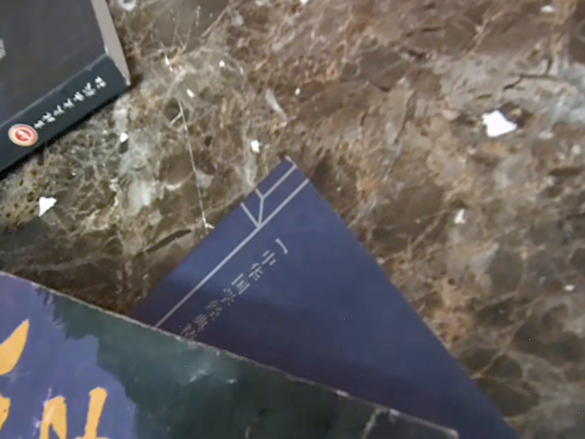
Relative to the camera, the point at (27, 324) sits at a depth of 12 cm.
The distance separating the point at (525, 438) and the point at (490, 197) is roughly 6 cm.
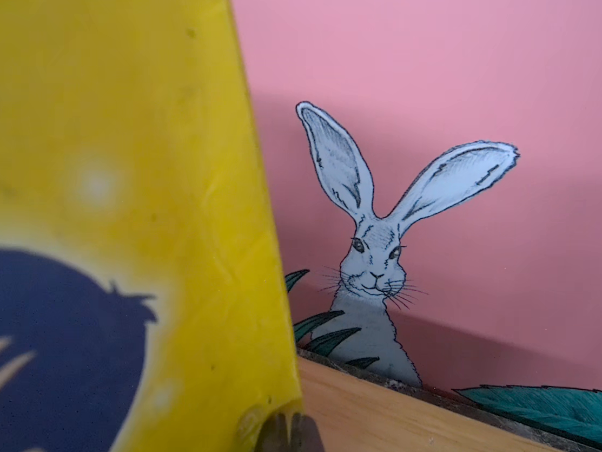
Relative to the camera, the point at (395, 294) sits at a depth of 38 cm.
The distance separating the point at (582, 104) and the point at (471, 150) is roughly 7 cm.
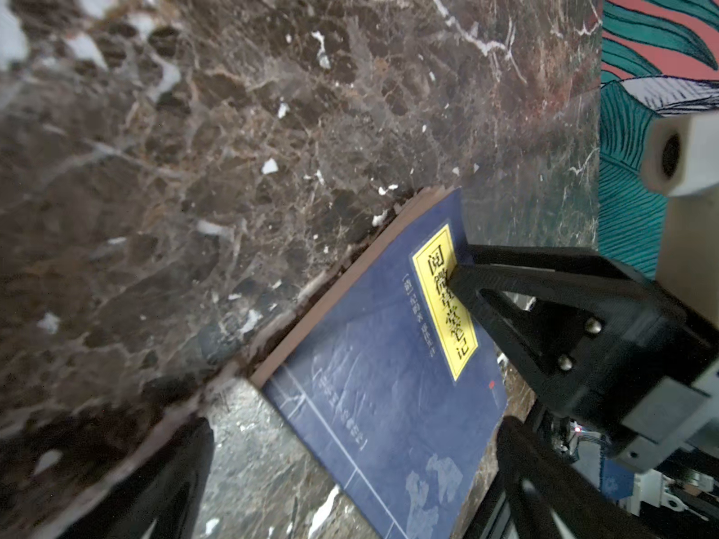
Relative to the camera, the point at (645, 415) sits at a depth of 13 cm.
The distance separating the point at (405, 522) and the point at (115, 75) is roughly 21 cm.
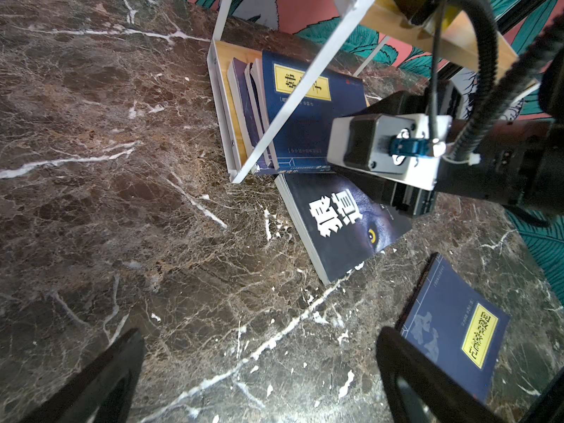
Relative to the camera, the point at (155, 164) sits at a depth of 26 cm.
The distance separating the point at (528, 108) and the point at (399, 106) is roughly 72 cm.
